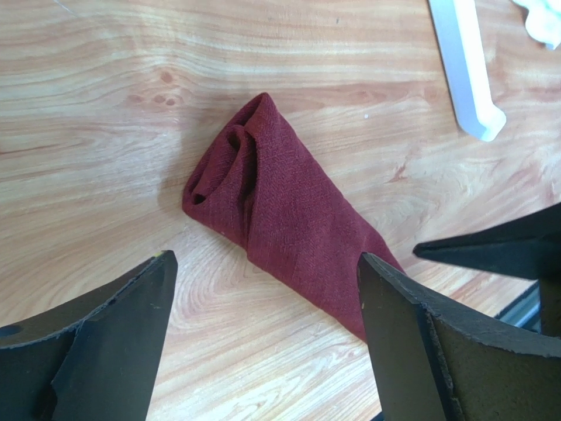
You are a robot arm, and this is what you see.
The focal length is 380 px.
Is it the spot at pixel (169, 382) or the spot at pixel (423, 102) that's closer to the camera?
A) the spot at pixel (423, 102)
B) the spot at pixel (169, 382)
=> B) the spot at pixel (169, 382)
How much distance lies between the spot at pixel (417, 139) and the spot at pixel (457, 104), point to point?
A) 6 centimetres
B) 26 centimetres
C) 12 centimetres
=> A) 6 centimetres
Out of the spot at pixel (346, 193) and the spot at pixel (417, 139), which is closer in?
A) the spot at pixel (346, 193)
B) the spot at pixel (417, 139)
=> A) the spot at pixel (346, 193)
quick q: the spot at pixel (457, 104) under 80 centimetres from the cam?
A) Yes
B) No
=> A) Yes
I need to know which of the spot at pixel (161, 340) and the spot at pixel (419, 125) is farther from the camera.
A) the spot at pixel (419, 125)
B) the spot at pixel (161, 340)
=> A) the spot at pixel (419, 125)
